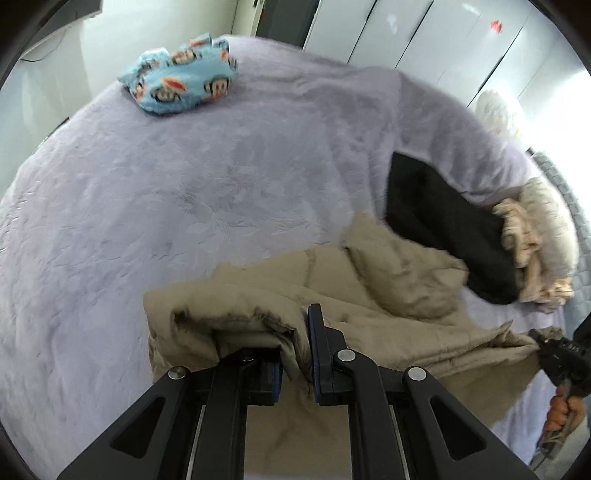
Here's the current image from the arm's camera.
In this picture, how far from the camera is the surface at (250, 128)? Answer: approximately 40.9 centimetres
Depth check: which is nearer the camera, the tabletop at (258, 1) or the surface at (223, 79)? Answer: I can't tell, because I don't see any tabletop.
